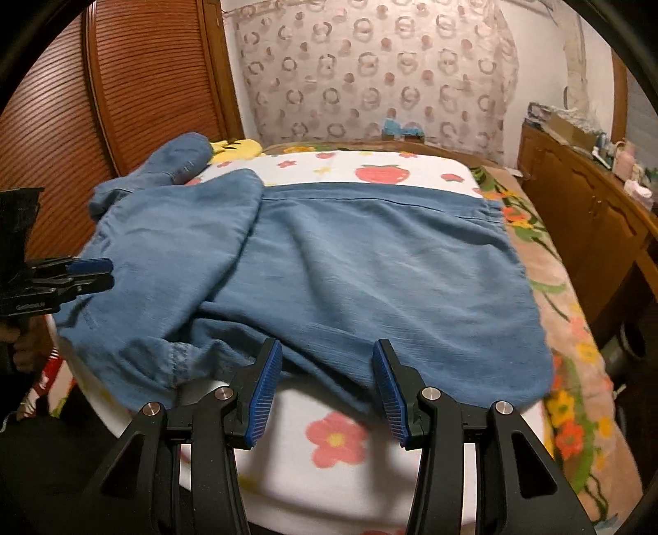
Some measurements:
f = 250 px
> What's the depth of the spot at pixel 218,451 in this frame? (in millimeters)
From the viewpoint of this photo, the spot at pixel 218,451 is 53 mm away.
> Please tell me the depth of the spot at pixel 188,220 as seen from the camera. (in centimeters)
The range from the camera to the spot at pixel 188,220 is 26.4 cm.
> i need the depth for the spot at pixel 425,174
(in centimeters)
Measured from the camera, the spot at pixel 425,174 is 34.8 cm away.
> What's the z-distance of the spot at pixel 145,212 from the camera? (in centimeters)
The depth of the spot at pixel 145,212 is 30.2 cm.
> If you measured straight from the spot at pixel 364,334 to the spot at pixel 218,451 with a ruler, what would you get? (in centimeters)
The direct distance between the spot at pixel 364,334 and the spot at pixel 218,451 works out to 11.3 cm.
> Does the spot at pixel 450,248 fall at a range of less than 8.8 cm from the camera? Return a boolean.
False
